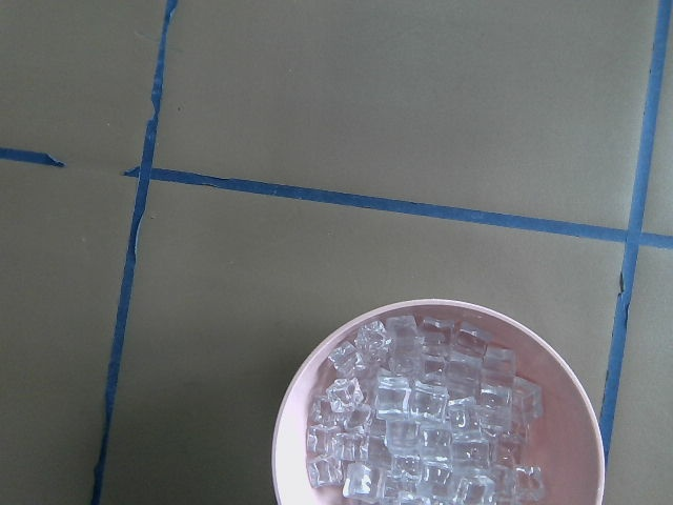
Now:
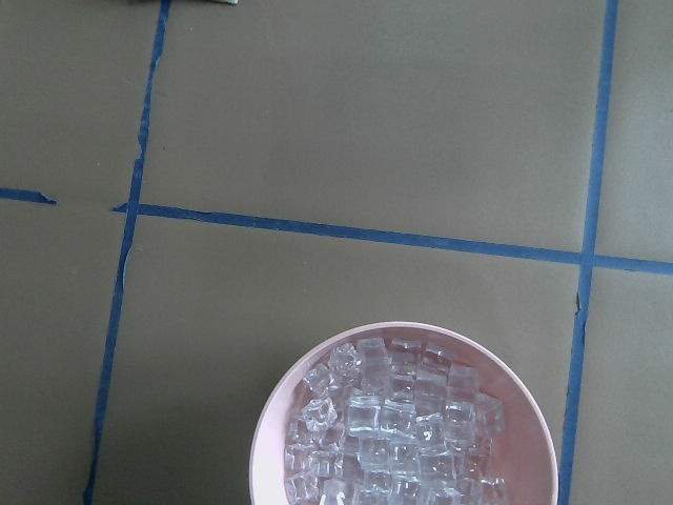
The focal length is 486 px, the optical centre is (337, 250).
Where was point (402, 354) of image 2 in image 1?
[434, 333]
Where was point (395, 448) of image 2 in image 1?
[425, 433]
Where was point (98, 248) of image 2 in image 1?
[108, 215]
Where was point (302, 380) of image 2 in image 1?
[327, 359]
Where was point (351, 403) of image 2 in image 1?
[380, 384]
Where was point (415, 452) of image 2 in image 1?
[447, 438]
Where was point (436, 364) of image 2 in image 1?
[471, 345]
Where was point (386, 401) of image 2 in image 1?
[417, 383]
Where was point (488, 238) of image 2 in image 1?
[527, 212]
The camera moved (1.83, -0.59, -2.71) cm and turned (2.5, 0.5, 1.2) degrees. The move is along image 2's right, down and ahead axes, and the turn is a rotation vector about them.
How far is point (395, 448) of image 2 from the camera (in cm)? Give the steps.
Same point in image 1: (425, 433)
Lens distortion: small
Corrected for the turn = (425, 433) rotated by (-2.5, -0.5, -1.2) degrees = (426, 455)
Disparity in x = 426 − 395 = 31 px
Pixels from centre = 426 − 337 = 89 px
Depth = (focal length × move right − pixels from centre × move ahead) ÷ disparity = (486 × 1.83 − 89 × (-2.71)) ÷ 31 = (889.38 − (-241.19)) ÷ 31 = 1130.57 ÷ 31 = 36.5 cm
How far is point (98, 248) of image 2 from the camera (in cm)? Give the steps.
Same point in image 1: (108, 215)
Lens distortion: small
Corrected for the turn = (108, 215) rotated by (-2.5, -0.5, -1.2) degrees = (103, 241)
Disparity in y = 241 − 248 = -7 px, too small to triangulate
Estimated depth ≈ 44.8 cm
